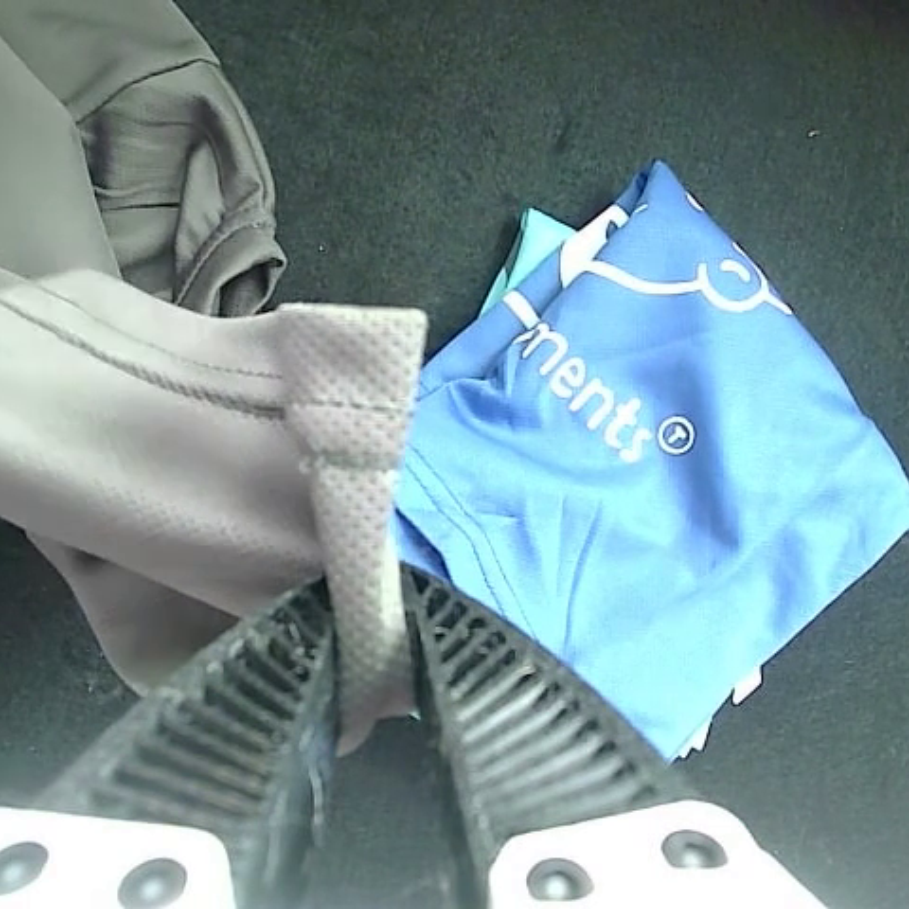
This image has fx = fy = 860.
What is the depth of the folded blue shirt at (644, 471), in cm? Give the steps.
True size ≈ 16.1 cm
Opposite edges: (483, 311), (802, 627)
Size in the image = √((802 - 483)² + (627 - 311)²) = 449 px
Distance from the camera = focal length · true size / size in the image = 860 · 16.1 / 449 = 30.8 cm
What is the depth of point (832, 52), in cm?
35.4
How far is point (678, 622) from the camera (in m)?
0.300
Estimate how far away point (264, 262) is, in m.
0.291
